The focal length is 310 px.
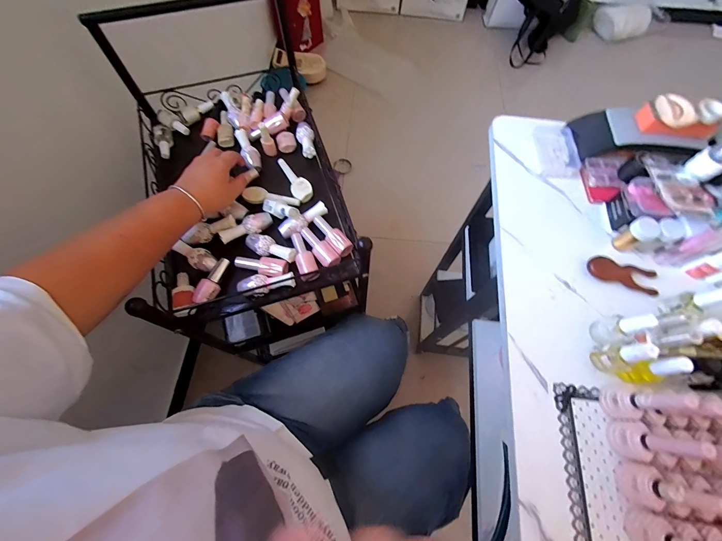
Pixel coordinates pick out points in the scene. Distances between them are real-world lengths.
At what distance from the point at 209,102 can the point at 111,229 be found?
40.2 centimetres

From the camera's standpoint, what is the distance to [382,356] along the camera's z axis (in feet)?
2.000

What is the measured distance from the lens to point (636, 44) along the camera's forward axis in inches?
69.62

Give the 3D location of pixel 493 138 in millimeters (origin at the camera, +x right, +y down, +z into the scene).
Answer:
(224, -223, 528)

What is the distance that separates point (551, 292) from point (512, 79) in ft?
5.742

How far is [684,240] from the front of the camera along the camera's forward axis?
1.333ft

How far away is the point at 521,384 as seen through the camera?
374 millimetres

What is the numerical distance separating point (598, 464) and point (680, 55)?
255.8 cm

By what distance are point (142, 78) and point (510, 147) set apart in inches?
27.24

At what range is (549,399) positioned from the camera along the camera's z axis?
0.368 metres

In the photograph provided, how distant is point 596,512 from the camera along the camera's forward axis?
1.071 ft

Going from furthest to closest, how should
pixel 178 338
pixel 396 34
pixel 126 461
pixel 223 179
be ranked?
pixel 396 34, pixel 178 338, pixel 223 179, pixel 126 461

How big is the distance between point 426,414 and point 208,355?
887mm

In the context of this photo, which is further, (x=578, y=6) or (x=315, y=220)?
(x=578, y=6)

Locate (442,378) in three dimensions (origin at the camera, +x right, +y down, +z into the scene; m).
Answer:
(0.273, 0.364, 1.053)

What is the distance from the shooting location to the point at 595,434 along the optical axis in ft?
1.165

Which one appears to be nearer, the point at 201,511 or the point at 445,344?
the point at 201,511

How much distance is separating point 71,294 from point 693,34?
3014mm

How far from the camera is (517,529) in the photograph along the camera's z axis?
1.048ft

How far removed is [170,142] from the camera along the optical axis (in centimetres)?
63.6

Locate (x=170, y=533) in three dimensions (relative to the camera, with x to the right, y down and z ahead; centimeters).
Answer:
(-11.5, 15.9, 18.9)

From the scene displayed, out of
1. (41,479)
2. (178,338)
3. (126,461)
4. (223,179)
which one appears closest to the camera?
(41,479)

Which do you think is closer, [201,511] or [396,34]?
[201,511]
